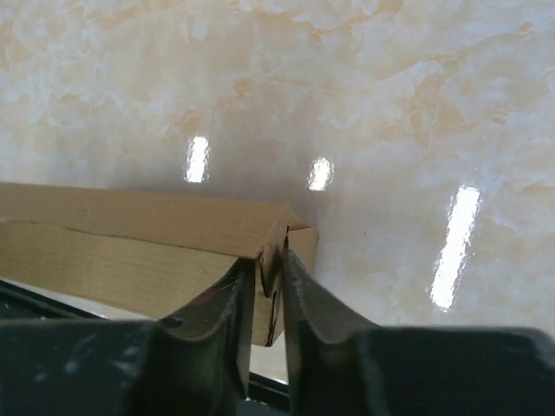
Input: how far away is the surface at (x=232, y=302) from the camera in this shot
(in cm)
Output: Somewhere near 8.9 centimetres.
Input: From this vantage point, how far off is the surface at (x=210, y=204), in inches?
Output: About 6.7 inches from the camera.
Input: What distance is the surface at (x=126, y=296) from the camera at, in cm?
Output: Looks like 17.6 centimetres.
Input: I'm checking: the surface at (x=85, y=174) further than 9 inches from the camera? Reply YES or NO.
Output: YES
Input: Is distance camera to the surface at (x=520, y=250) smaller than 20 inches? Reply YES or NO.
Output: YES
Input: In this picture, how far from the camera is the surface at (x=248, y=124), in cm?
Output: Approximately 24.4 centimetres.
